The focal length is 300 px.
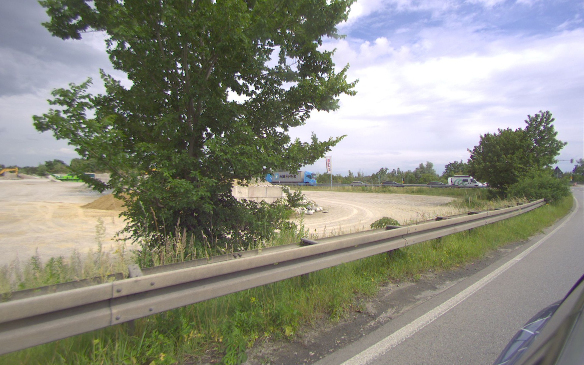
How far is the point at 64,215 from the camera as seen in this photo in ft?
77.5

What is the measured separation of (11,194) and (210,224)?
55515 millimetres

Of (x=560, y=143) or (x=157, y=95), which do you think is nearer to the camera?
(x=157, y=95)

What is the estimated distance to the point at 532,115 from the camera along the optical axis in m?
33.2

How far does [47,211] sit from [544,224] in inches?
1295

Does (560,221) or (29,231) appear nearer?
(560,221)

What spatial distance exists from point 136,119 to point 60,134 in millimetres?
2938

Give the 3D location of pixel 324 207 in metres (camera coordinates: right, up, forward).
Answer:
(3.68, -2.84, 30.90)

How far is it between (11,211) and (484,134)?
1888 inches

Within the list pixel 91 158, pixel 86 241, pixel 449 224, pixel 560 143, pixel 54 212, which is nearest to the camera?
pixel 91 158

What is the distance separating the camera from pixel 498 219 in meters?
9.30

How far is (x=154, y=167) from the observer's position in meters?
4.47

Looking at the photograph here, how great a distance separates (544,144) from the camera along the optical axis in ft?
106

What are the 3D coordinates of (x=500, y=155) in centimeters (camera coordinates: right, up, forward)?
(2479, 267, 3532)

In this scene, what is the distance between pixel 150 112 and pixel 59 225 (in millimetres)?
18372

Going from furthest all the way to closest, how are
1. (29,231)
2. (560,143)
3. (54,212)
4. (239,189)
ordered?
(560,143)
(54,212)
(239,189)
(29,231)

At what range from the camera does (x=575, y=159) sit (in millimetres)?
68537

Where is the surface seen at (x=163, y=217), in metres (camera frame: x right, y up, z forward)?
(-1.90, -0.56, 4.61)

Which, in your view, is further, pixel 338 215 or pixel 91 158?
pixel 338 215

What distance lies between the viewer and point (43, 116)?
3.24 m

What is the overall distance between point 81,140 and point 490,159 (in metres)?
39.1

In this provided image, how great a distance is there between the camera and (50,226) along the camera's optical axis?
18.9 meters

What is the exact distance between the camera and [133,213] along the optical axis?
14.4ft
